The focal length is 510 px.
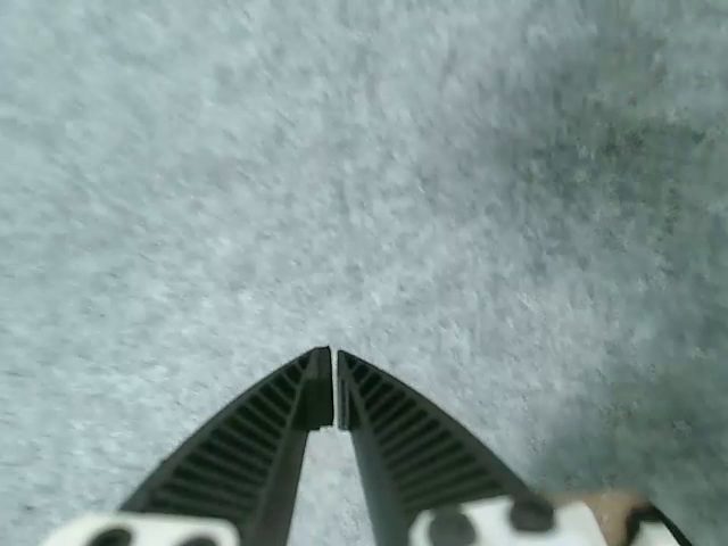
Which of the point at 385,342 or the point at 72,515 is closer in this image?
the point at 385,342

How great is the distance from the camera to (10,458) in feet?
1.013

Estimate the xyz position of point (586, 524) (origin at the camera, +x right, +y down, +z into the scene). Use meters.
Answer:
(0.032, 0.036, 0.073)

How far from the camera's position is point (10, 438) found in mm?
308

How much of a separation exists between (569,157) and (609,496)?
155mm

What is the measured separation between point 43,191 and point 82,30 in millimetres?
90

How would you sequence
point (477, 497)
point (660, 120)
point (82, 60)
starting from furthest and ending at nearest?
point (82, 60) > point (660, 120) > point (477, 497)

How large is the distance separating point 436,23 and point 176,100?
5.35 inches

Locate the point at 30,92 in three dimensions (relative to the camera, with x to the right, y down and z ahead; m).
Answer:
(-0.185, -0.101, 0.286)

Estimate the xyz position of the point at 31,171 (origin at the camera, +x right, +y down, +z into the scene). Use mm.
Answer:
(-187, -58, 290)

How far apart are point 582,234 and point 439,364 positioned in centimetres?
8.8

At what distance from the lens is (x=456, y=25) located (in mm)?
234

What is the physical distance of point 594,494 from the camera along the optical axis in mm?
236

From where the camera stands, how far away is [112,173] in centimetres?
27.9

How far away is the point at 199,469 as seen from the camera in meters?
0.088

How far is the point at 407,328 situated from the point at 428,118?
100mm

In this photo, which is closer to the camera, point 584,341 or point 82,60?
point 584,341

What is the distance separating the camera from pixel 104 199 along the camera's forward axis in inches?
11.09

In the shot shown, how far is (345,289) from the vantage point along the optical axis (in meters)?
0.256

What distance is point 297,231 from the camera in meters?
0.259

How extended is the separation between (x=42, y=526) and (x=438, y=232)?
0.291 m

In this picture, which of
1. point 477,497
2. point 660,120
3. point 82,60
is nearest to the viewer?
point 477,497
